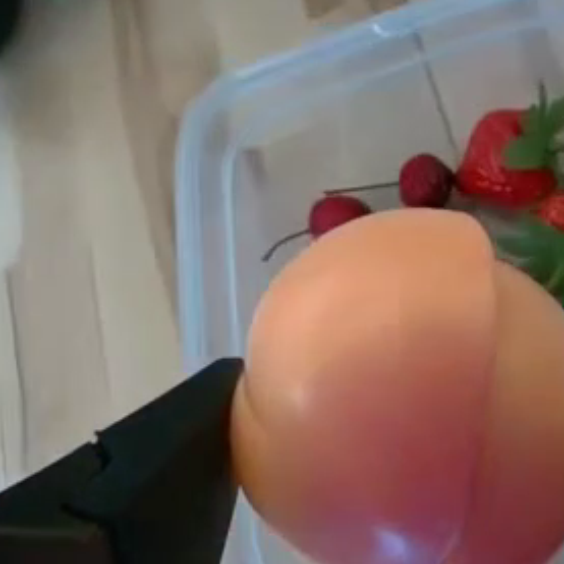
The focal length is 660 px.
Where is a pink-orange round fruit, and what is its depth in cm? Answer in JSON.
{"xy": [418, 432], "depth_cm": 7.8}
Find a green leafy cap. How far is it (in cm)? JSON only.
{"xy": [534, 147], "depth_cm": 21.2}
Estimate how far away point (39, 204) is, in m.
0.349
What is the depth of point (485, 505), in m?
0.079
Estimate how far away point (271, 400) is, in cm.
8.4
